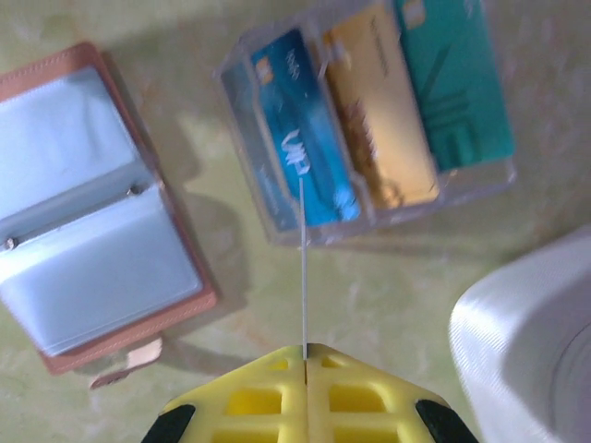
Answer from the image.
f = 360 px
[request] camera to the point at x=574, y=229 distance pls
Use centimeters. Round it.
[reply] It's roughly 24 centimeters from the lens.
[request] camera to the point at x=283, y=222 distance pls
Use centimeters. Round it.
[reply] It's roughly 20 centimeters from the lens.
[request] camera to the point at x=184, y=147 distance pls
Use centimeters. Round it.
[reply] It's roughly 20 centimeters from the lens.
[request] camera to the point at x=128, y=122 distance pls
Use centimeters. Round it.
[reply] It's roughly 19 centimeters from the lens.
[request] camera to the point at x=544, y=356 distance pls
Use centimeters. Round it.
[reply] It's roughly 17 centimeters from the lens.
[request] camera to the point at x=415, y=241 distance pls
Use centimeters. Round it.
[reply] It's roughly 23 centimeters from the lens.
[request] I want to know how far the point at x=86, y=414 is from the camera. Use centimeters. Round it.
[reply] It's 22 centimeters away.
